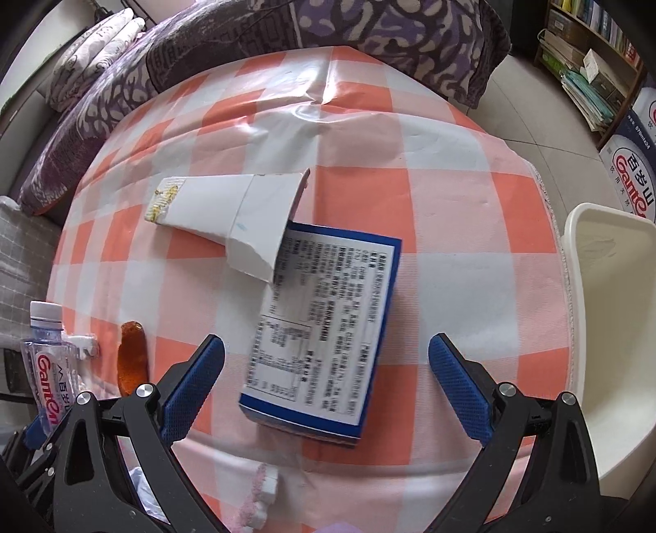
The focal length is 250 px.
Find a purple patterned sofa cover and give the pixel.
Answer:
(245, 53)

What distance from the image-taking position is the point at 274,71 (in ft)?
0.675

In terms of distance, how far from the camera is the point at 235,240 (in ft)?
0.400

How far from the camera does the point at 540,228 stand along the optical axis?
11.5 centimetres

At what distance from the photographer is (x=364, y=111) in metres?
0.161

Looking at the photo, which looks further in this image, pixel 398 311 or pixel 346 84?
pixel 346 84

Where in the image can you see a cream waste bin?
[606, 311]

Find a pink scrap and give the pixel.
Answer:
(258, 492)

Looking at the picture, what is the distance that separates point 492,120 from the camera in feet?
1.470

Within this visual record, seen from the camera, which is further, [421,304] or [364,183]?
[364,183]

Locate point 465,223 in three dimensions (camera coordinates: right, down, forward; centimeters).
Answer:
(7.7, -2.5, 12.6)

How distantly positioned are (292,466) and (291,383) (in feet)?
0.194

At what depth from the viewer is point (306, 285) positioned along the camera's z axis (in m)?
0.111

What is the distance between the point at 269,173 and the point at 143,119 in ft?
0.961

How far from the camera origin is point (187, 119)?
0.197 m

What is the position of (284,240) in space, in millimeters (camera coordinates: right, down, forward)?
(-21, -13, 118)

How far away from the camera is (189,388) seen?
0.243 ft

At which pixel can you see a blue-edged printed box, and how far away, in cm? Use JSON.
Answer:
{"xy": [328, 328], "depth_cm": 10.5}

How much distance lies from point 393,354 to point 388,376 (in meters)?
0.011

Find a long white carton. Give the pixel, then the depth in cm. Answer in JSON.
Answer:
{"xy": [230, 213], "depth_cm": 13.0}

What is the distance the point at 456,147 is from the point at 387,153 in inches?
1.97

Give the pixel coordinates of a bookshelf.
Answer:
[596,45]
